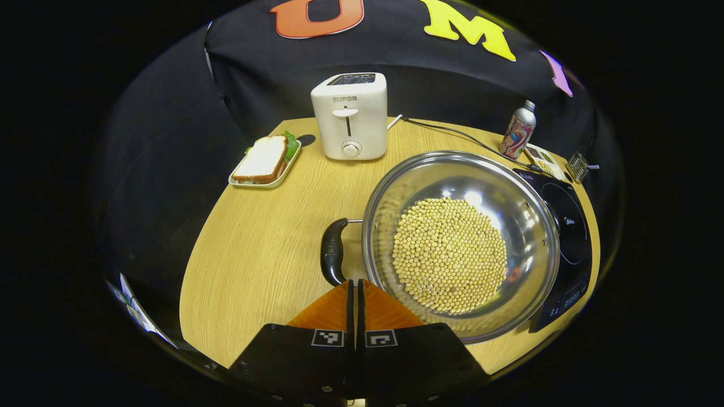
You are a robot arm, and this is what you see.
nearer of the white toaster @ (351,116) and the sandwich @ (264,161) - the white toaster
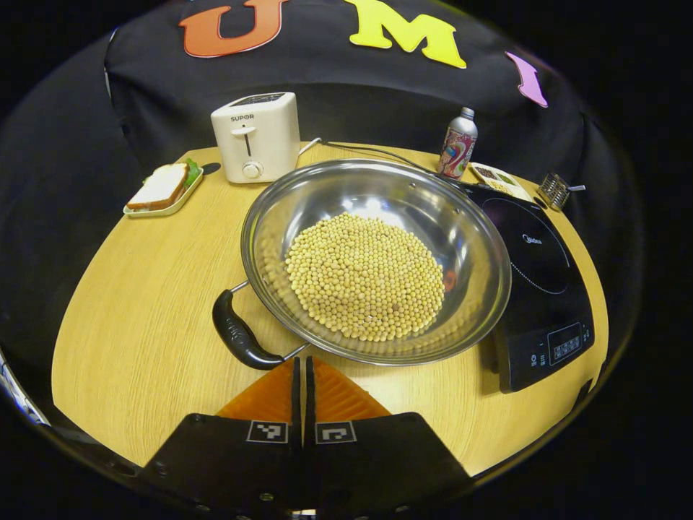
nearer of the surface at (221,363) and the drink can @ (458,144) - the surface at (221,363)
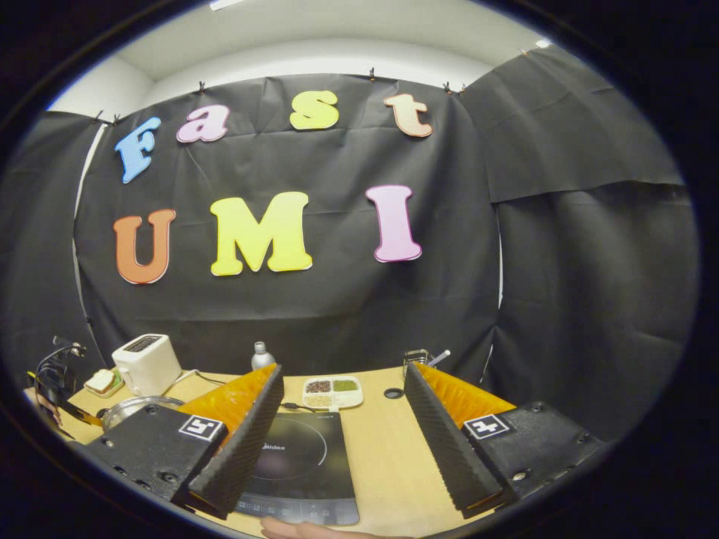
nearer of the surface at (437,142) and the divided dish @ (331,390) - the divided dish @ (331,390)
